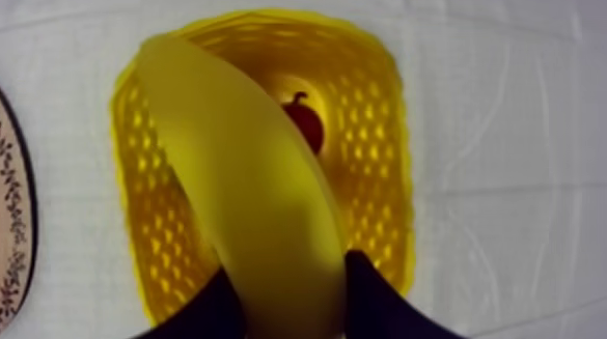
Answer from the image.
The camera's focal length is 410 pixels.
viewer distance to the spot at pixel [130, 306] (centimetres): 33
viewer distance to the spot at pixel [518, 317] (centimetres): 39
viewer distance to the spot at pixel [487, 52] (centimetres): 36
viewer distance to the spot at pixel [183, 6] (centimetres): 31
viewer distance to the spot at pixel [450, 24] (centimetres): 35
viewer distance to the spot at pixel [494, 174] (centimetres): 37
